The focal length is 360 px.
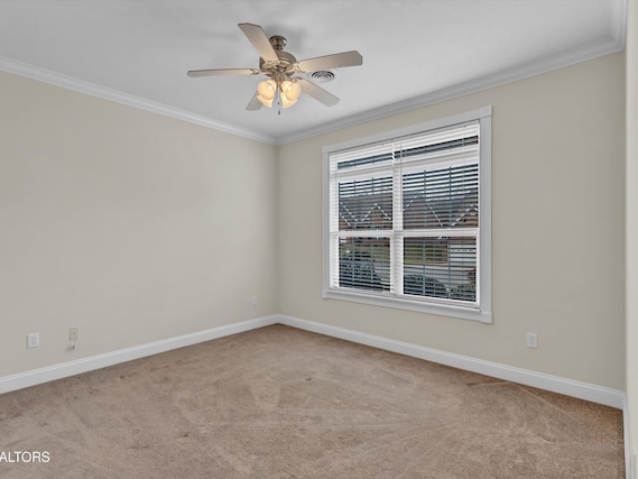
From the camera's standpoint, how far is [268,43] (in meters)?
2.18

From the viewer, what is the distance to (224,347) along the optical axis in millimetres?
4044

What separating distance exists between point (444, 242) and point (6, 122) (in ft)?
13.1

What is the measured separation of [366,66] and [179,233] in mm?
2626

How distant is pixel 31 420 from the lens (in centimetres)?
241

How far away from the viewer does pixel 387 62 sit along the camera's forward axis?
2.98m

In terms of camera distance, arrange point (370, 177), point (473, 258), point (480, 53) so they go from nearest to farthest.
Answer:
point (480, 53) → point (473, 258) → point (370, 177)

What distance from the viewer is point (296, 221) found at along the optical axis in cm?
497

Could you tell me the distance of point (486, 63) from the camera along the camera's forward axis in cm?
302

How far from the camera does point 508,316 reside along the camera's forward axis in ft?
10.4

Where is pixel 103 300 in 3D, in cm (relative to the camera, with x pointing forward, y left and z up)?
(344, 210, -59)

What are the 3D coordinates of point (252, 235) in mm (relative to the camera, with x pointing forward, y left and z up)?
(4882, 905, 61)

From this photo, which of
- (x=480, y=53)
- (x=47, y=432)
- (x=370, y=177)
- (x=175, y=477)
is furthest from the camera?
(x=370, y=177)

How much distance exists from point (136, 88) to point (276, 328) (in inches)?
128

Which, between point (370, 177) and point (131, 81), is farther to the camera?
point (370, 177)

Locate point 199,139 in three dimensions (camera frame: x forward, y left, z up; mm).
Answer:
(4251, 1433, 1189)

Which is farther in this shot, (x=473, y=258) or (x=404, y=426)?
(x=473, y=258)

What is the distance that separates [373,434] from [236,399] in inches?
42.8

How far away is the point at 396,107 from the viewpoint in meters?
3.90

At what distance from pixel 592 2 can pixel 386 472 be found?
3035 millimetres

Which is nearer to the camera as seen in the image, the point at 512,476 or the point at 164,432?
the point at 512,476

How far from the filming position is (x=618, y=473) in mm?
1944

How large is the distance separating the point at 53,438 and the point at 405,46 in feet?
11.8
